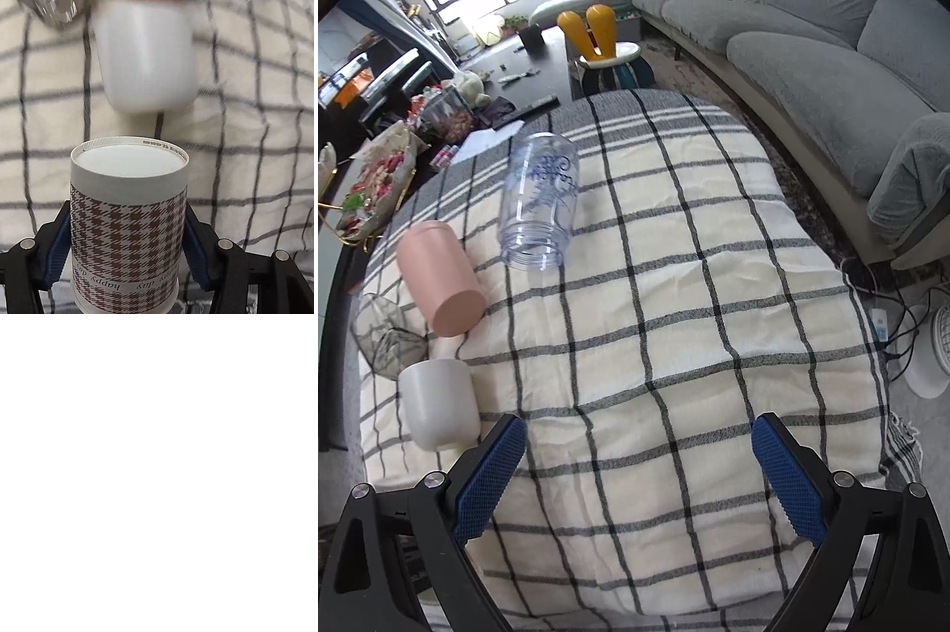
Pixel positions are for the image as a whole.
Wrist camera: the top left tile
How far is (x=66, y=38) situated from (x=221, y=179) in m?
0.217

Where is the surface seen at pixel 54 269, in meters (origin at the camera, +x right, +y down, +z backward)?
(-0.039, 0.046, -0.065)

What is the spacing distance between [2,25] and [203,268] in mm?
282

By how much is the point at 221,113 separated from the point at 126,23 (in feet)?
0.412

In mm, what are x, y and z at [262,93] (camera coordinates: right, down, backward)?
(123, -70, -203)

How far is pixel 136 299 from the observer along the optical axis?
0.264ft

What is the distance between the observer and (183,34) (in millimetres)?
140

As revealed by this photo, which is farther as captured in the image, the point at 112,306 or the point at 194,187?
the point at 194,187

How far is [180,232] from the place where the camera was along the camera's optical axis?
90 mm

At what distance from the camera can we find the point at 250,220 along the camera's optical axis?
22.5cm

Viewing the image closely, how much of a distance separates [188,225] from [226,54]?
18.2cm

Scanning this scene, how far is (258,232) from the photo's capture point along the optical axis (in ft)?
0.758

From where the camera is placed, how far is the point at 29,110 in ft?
0.554

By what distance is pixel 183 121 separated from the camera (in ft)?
0.635

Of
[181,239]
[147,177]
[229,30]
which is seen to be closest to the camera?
[147,177]

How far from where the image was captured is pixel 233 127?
20.3cm

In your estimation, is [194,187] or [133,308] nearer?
[133,308]

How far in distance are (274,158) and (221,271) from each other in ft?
0.637

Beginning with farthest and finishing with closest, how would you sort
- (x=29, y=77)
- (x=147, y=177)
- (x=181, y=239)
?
1. (x=29, y=77)
2. (x=181, y=239)
3. (x=147, y=177)

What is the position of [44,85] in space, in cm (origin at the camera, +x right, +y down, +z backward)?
(-10.7, -7.0, -16.8)

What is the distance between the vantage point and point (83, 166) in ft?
0.244

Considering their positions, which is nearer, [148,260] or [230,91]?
[148,260]

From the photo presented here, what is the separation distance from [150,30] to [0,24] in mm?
184
